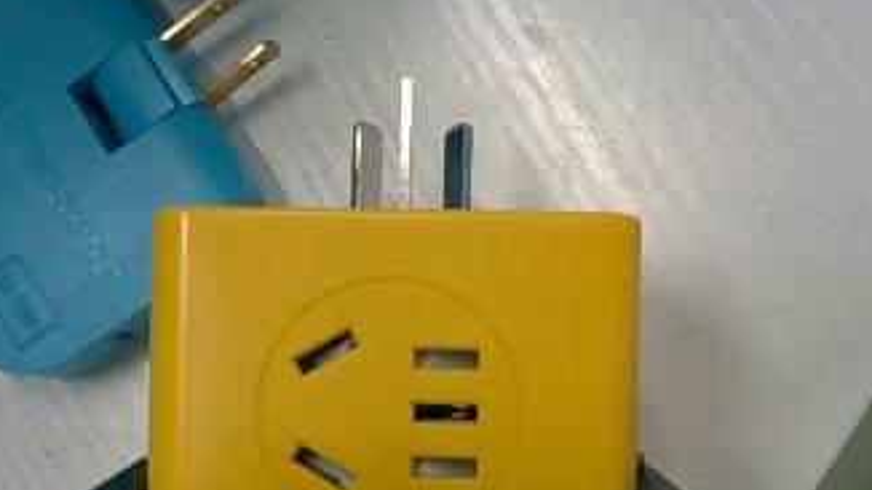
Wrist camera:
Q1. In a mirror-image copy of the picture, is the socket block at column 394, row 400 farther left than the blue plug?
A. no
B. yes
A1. B

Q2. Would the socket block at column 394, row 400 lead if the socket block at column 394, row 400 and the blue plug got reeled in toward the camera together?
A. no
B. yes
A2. B

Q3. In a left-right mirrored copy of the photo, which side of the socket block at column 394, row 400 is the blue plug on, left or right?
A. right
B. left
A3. A

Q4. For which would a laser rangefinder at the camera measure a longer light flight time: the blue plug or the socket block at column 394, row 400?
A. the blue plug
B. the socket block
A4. A

